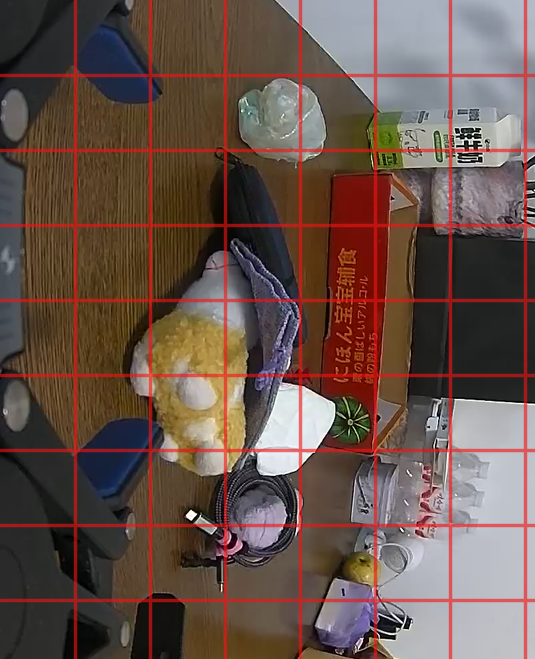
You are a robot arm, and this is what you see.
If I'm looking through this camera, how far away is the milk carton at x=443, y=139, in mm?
~655 millimeters.
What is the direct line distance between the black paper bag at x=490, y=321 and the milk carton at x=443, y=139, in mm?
~288 millimeters.
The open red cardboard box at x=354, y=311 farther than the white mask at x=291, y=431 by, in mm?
~150 millimeters.
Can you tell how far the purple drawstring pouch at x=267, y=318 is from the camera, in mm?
~279 millimeters.
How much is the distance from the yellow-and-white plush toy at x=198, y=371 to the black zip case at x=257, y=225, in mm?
~117 millimeters.
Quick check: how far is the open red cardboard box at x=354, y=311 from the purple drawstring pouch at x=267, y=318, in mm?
~297 millimeters.
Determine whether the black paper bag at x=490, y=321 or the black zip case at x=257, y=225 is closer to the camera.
The black zip case.
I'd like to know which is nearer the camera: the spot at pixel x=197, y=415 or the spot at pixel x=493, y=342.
The spot at pixel x=197, y=415.
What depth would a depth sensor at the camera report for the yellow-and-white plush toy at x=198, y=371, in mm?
~252 millimeters.
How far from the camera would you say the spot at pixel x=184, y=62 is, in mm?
~286 millimeters.
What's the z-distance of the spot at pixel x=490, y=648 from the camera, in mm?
~875 millimeters.
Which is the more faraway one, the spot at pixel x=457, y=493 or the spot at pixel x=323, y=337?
The spot at pixel x=457, y=493.
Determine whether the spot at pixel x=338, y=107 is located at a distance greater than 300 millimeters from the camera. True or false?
True.
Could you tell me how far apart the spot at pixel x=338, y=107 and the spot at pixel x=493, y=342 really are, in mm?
~425 millimeters.
